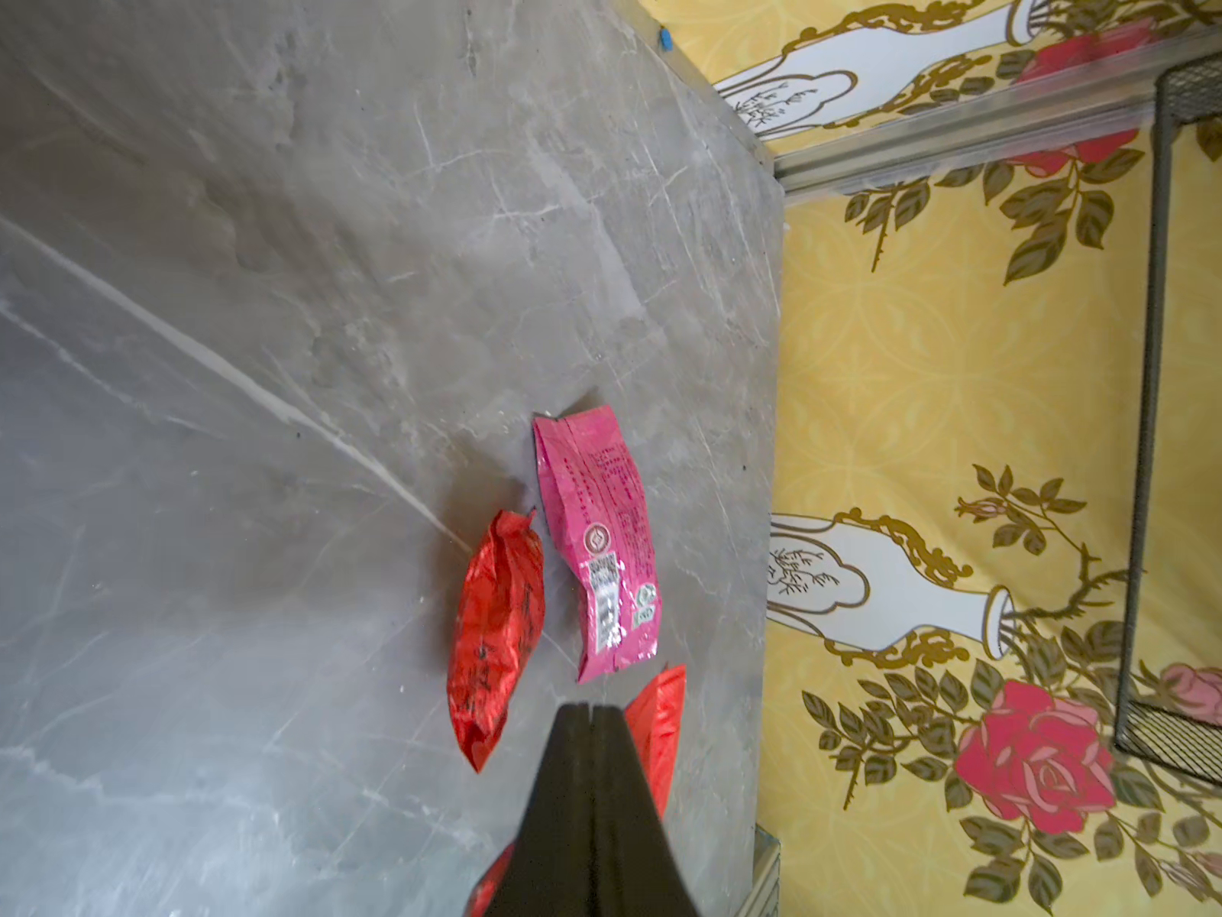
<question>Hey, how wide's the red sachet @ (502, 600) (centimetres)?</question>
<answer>3.3 centimetres</answer>
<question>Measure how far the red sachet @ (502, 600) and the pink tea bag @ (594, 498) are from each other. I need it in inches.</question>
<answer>3.0 inches</answer>
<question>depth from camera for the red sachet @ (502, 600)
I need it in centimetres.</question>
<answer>21.0 centimetres</answer>
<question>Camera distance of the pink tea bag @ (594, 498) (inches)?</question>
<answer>10.5 inches</answer>
